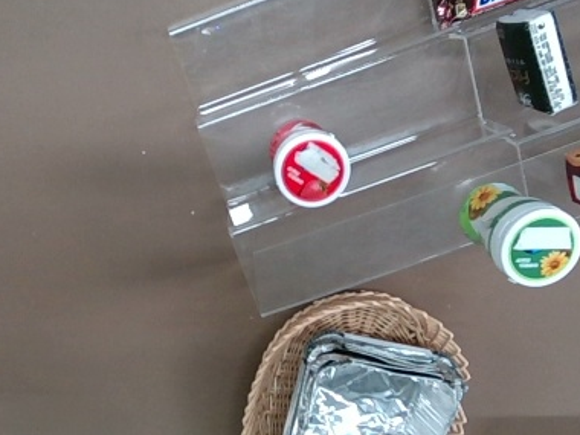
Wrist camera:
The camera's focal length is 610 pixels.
Say which is more distant from the camera: the surface at (14, 220) or the surface at (527, 150). -> The surface at (14, 220)
Which lies at the greater depth: the surface at (504, 14) or the surface at (99, 162)? -> The surface at (99, 162)
what's the real distance the surface at (99, 162) to the surface at (527, 150) -> Approximately 0.377 metres
Is the surface at (89, 164) less than 0.3 metres from the camera? -> No
From where this photo was taken, how far away is the surface at (38, 408)? -> Approximately 0.638 metres
Can you tell how far the surface at (193, 389) is from the camera? -> Approximately 0.650 metres
Estimate the distance that separates the surface at (14, 220) and the surface at (193, 389). -> Approximately 0.257 metres
Distance of the surface at (504, 14) relative to the surface at (38, 408)? -> Approximately 0.589 metres
